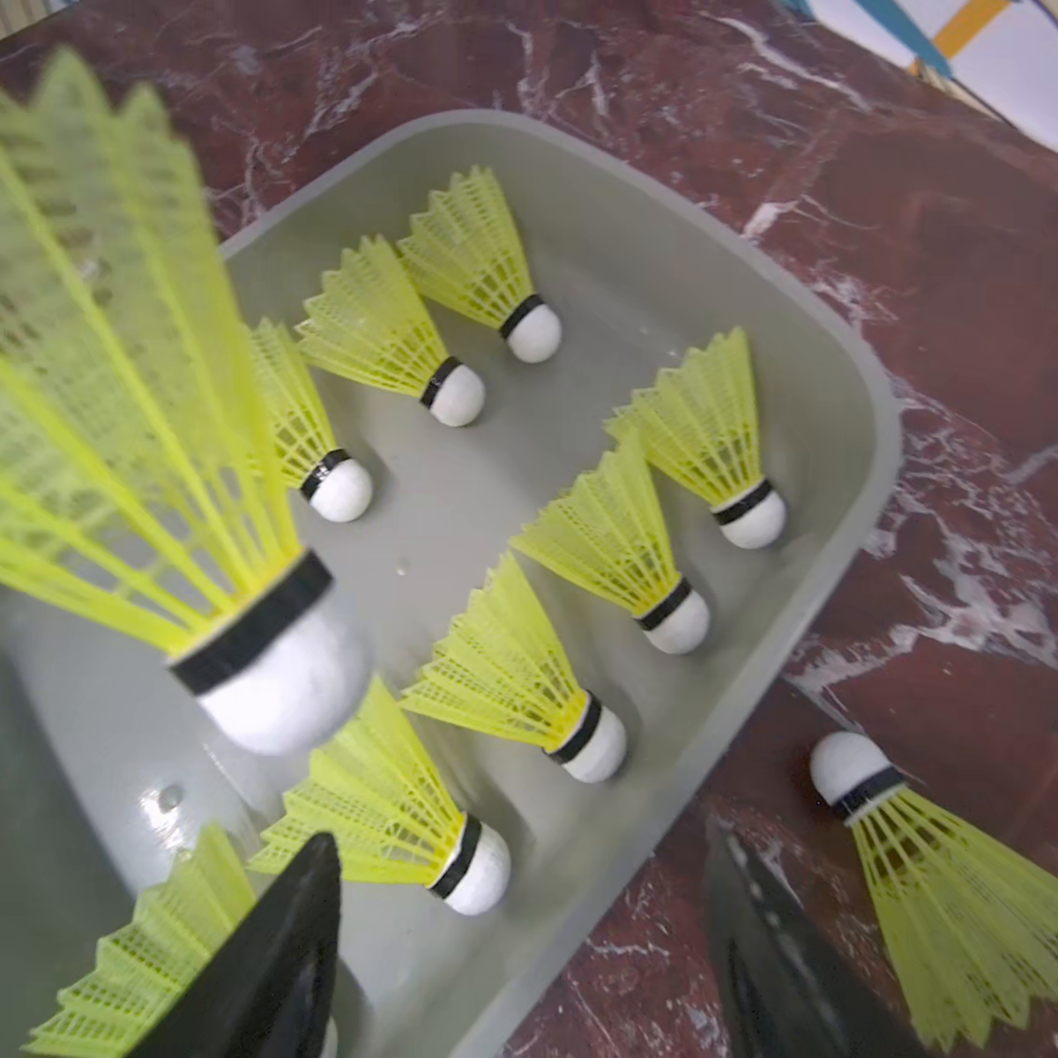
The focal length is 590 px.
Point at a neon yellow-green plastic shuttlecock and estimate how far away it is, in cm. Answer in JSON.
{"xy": [372, 795], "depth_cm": 18.3}
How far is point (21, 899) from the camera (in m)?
0.202
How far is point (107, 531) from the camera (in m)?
0.072
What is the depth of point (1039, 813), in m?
0.220
